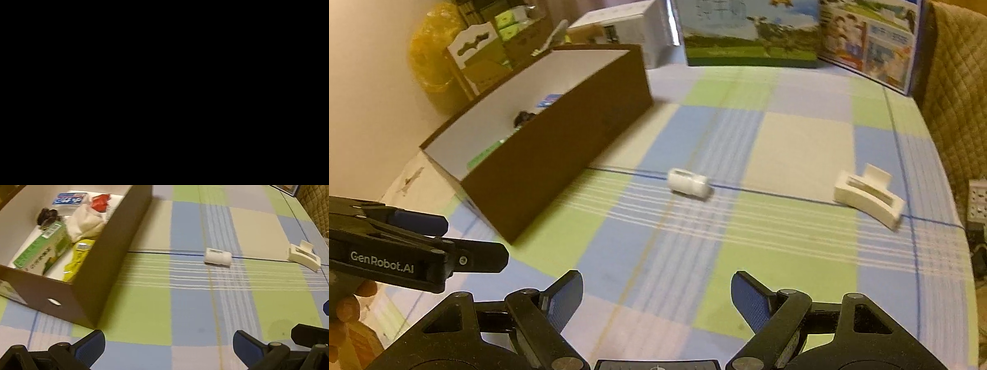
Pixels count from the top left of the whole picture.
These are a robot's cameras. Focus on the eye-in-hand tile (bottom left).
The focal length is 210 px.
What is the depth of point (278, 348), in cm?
8.8
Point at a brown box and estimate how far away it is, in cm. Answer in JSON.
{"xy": [116, 260], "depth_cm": 32.7}
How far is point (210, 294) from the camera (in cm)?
34.7
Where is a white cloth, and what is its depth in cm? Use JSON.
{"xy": [85, 224], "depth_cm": 35.2}
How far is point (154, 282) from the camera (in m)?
0.35
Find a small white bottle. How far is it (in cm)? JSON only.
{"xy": [218, 257], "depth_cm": 37.2}
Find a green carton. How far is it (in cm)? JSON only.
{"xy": [43, 250], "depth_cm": 30.5}
